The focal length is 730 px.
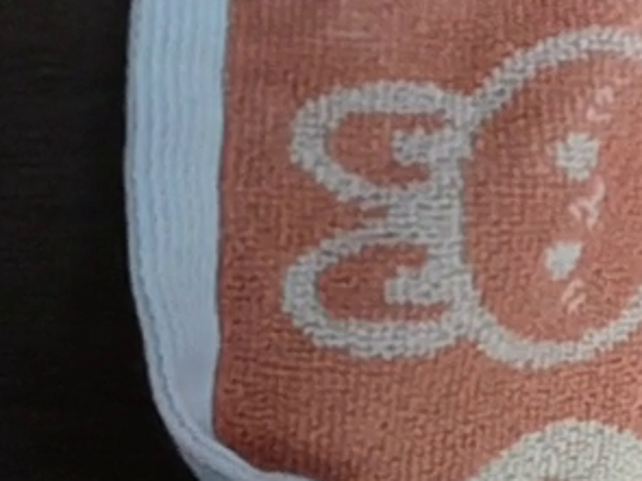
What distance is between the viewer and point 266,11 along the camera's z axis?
9.9cm

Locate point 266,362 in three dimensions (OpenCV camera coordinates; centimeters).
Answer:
(-0.8, 1.7, 10.1)

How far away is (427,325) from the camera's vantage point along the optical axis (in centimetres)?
10.5

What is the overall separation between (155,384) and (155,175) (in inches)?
1.11

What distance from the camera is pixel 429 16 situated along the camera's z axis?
0.103m

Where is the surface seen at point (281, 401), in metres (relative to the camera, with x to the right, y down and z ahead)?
(-0.006, 0.023, 0.102)

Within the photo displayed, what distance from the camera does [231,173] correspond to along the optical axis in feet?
0.326

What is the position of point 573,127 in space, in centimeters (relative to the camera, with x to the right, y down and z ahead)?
(3.9, -1.7, 10.7)

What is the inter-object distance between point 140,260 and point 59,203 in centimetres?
1.4

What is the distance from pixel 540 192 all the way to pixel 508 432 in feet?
0.122

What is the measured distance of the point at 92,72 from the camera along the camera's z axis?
9.6 cm

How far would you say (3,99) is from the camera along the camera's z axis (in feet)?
0.308

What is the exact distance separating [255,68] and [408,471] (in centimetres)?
6.3

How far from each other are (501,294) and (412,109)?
0.031 m

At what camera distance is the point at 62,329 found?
0.097 m

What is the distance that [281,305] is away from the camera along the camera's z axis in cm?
10.1

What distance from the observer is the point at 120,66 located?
9.6 cm

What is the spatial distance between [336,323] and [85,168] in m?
0.041
